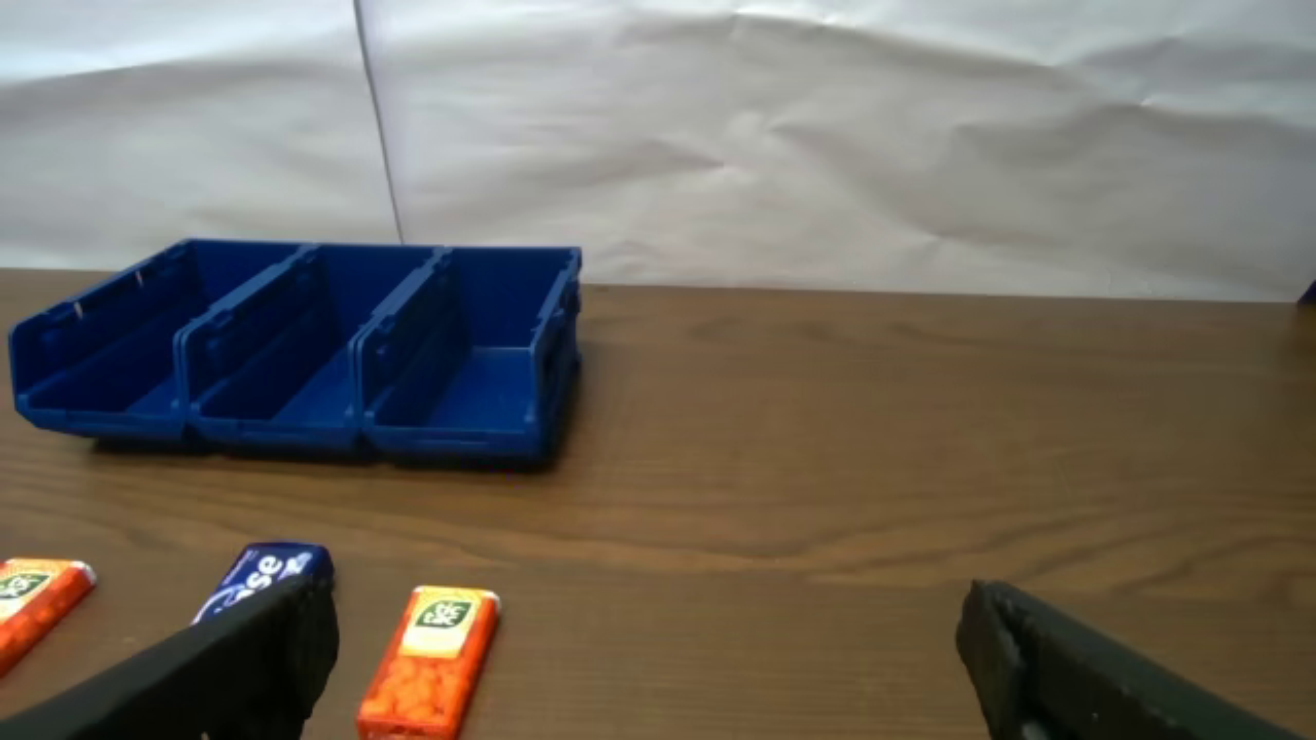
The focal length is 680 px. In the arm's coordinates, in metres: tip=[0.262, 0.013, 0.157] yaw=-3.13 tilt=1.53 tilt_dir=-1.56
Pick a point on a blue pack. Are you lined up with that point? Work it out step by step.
Blue pack: pixel (272, 562)
Spot straight below the gripper: below the picture
Error right in the picture ≈ -0.173 m
Error up in the picture ≈ 0.140 m
Picture right, in the arm's axes = (cos(yaw), sin(yaw)) = (cos(-3.13), sin(-3.13)) = (-1.000, -0.012)
Picture up, in the arm's axes = (-sin(yaw), cos(yaw)) = (0.012, -1.000)
Move = error right * picture right + error up * picture up = -0.173 * (-1.000, -0.012) + 0.140 * (0.012, -1.000) = (0.175, -0.138) m
Goal = tip + move = (0.262, 0.013) + (0.175, -0.138) = (0.437, -0.125) m
Length of the move = sqrt(0.175^2 + (-0.138)^2) = 0.223 m
Lined up (within 0.02 m)? 0.223 >= 0.02, so no
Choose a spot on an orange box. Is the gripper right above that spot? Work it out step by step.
Orange box: pixel (422, 687)
Spot straight below the gripper: below the picture
Error right in the picture ≈ -0.090 m
Error up in the picture ≈ 0.084 m
Picture right, in the arm's axes = (cos(yaw), sin(yaw)) = (cos(-3.13), sin(-3.13)) = (-1.000, -0.012)
Picture up, in the arm's axes = (-sin(yaw), cos(yaw)) = (0.012, -1.000)
Move = error right * picture right + error up * picture up = -0.090 * (-1.000, -0.012) + 0.084 * (0.012, -1.000) = (0.091, -0.083) m
Goal = tip + move = (0.262, 0.013) + (0.091, -0.083) = (0.353, -0.070) m
Length of the move = sqrt(0.091^2 + (-0.083)^2) = 0.123 m
Lined up (within 0.02 m)? 0.123 >= 0.02, so no
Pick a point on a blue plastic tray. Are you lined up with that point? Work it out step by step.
Blue plastic tray: pixel (395, 317)
Spot straight below the gripper: below the picture
Error right in the picture ≈ -0.149 m
Error up in the picture ≈ 0.267 m
Picture right, in the arm's axes = (cos(yaw), sin(yaw)) = (cos(-3.13), sin(-3.13)) = (-1.000, -0.012)
Picture up, in the arm's axes = (-sin(yaw), cos(yaw)) = (0.012, -1.000)
Move = error right * picture right + error up * picture up = -0.149 * (-1.000, -0.012) + 0.267 * (0.012, -1.000) = (0.152, -0.265) m
Goal = tip + move = (0.262, 0.013) + (0.152, -0.265) = (0.414, -0.252) m
Length of the move = sqrt(0.152^2 + (-0.265)^2) = 0.305 m
Lined up (within 0.02 m)? 0.305 >= 0.02, so no
